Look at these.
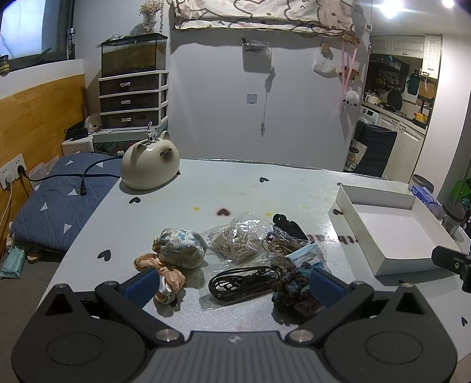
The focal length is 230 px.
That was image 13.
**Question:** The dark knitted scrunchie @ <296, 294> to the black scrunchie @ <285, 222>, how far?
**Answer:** Somewhere around 175 mm.

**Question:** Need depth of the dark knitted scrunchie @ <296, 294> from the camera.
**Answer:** Roughly 280 mm.

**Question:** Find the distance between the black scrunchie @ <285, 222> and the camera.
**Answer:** 436 mm.

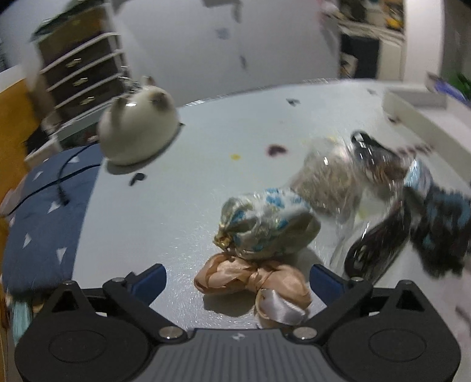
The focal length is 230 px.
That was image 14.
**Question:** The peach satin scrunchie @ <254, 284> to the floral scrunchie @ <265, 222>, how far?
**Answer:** About 50 mm, straight-line.

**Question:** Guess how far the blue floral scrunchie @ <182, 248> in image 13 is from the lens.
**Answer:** Estimated at 320 mm.

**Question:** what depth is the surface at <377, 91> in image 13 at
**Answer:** About 2809 mm from the camera.

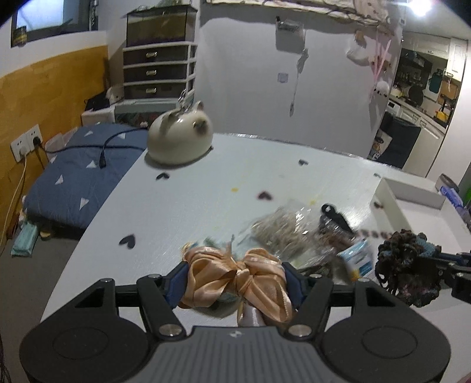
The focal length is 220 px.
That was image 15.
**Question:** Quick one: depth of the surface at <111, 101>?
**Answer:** That's 904 mm.

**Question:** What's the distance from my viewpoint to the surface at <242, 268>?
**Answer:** Looks like 134 mm.

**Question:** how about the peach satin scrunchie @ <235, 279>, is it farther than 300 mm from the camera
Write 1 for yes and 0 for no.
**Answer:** 0

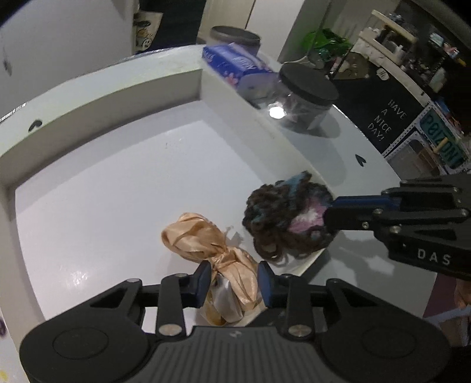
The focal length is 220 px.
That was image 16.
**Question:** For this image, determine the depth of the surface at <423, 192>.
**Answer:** Roughly 119 mm from the viewpoint.

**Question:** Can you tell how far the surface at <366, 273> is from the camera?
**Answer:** Approximately 238 mm.

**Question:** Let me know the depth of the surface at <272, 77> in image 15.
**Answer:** Its depth is about 997 mm.

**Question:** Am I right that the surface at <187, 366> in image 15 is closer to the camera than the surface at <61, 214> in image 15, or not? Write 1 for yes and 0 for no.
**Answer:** 1

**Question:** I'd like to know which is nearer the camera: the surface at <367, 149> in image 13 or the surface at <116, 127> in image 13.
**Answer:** Looks like the surface at <116, 127> in image 13.

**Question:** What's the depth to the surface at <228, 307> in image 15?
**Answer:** 264 mm.

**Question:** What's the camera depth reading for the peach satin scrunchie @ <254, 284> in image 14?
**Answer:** Close to 168 mm.

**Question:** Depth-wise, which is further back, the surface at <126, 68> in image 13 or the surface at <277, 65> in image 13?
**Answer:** I'd go with the surface at <277, 65> in image 13.

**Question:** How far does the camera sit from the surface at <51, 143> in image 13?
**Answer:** Approximately 856 mm.

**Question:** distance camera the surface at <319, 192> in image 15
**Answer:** 464 mm, roughly.

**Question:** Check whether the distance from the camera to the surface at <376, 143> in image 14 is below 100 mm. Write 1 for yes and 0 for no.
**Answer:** 0

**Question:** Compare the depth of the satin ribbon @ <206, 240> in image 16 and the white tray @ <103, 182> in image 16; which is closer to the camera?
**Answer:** the satin ribbon

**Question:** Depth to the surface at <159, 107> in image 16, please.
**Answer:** Depth: 263 mm.

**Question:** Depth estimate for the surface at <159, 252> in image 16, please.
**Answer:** Around 190 mm.

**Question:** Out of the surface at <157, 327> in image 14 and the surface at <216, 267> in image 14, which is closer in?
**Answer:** The surface at <157, 327> in image 14 sits closer.

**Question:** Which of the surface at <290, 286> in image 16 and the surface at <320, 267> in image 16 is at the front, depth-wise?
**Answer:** The surface at <290, 286> in image 16 is closest.

